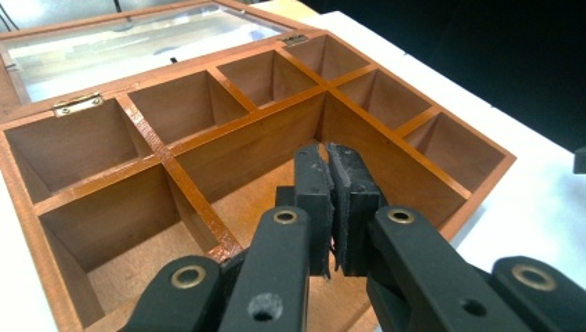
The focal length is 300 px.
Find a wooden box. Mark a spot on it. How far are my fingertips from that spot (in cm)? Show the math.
Where the fingertips would meet: at (319, 171), depth ≈ 11.2 cm
Wooden box: at (147, 163), depth ≈ 15.6 cm
Forward = object depth - fingertip depth = 15.6 - 11.2 = 4.4 cm
Right of the fingertips ≈ -8.6 cm
Down from the fingertips ≈ -0.3 cm
Total distance = √(forward² + right² + down²) = √(4.4² + (-8.6)² + (-0.3)²) = 9.7 cm
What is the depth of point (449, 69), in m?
0.944
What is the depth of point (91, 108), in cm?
18.0
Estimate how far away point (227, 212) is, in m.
0.201
